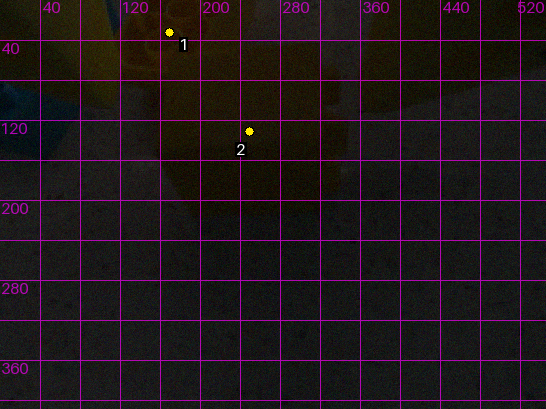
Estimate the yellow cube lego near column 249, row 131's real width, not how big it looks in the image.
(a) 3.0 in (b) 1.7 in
(b) 1.7 in
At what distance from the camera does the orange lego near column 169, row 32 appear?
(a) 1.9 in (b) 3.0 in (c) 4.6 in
(c) 4.6 in
